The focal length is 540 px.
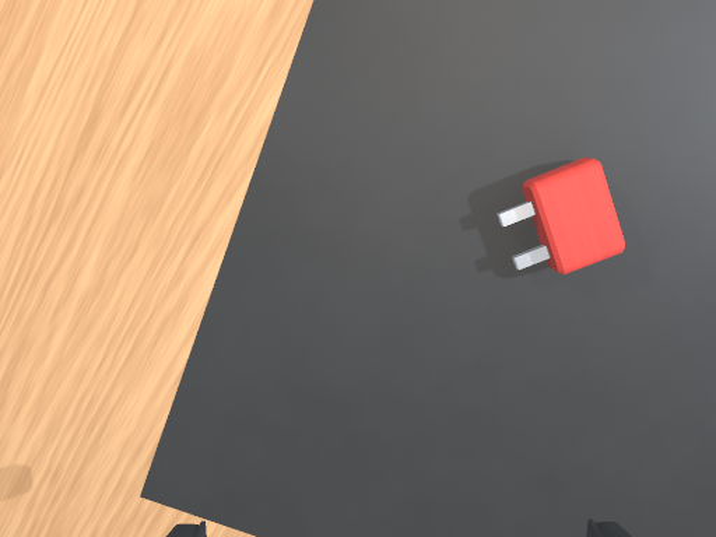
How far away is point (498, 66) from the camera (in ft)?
0.806

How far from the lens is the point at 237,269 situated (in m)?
0.266

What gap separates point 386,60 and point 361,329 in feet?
0.420

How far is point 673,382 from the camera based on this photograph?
279 millimetres

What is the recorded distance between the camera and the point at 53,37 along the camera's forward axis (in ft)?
0.798

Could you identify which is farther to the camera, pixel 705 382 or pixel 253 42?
pixel 705 382

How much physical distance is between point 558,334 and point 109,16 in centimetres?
25.9

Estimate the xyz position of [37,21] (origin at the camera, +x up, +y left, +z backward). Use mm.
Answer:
(110, 143, -242)

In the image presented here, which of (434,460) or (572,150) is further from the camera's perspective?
(434,460)

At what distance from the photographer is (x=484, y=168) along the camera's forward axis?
10.05 inches

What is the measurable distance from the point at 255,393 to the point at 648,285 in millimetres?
205

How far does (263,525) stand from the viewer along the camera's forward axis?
0.975ft

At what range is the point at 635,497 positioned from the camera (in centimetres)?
29.3

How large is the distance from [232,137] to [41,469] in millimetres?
206

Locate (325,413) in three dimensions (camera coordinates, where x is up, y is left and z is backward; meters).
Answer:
(-0.076, 0.017, -0.283)

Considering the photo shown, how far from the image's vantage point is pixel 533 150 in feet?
0.832
